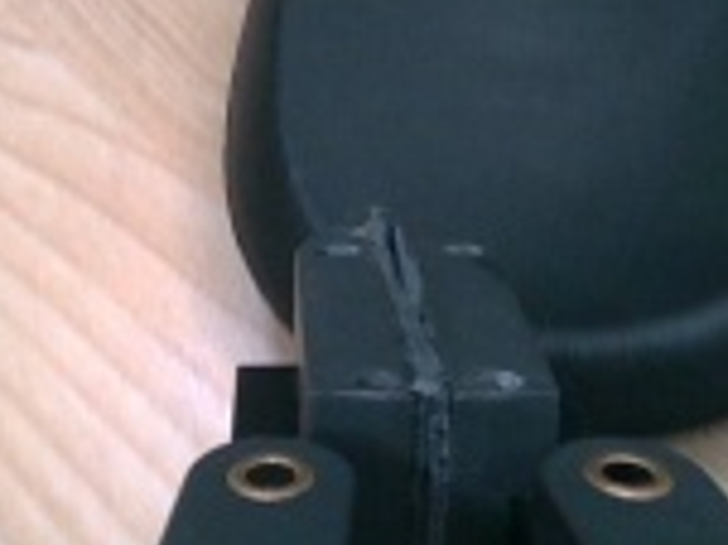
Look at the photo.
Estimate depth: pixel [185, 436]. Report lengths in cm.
The camera is 14.4 centimeters from pixel [185, 436].

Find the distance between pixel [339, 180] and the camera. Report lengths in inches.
5.1 inches.

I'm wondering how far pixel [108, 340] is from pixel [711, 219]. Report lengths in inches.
Roughly 3.3 inches.

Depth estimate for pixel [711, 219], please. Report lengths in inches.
Estimated at 4.8 inches.

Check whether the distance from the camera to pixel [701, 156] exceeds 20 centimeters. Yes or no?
No.

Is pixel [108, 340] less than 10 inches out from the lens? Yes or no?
Yes.

